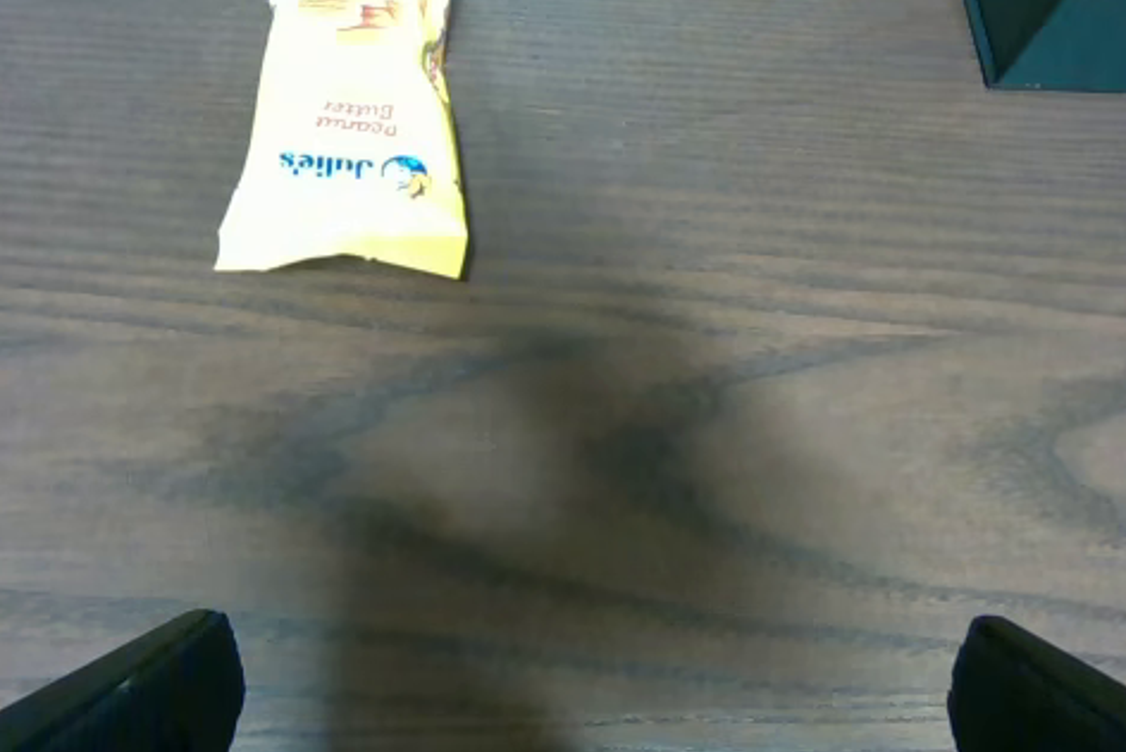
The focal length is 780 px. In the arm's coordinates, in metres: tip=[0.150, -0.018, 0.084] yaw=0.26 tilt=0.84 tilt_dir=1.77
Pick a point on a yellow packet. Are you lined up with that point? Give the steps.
Yellow packet: pixel (349, 189)
Going straight down, the gripper lands at: (555, 672)
Error right in the picture ≈ -0.059 m
Error up in the picture ≈ 0.119 m
Picture right, in the arm's axes = (cos(yaw), sin(yaw)) = (cos(0.26), sin(0.26)) = (0.966, 0.257)
Picture up, in the arm's axes = (-sin(yaw), cos(yaw)) = (-0.257, 0.966)
Move = error right * picture right + error up * picture up = -0.059 * (0.966, 0.257) + 0.119 * (-0.257, 0.966) = (-0.088, 0.100) m
New position = tip + move = (0.150, -0.018) + (-0.088, 0.100) = (0.062, 0.082) m
Length of the move = sqrt((-0.088)^2 + 0.100^2) = 0.133 m
Lined up (within 0.02 m)? 0.133 >= 0.02, so no
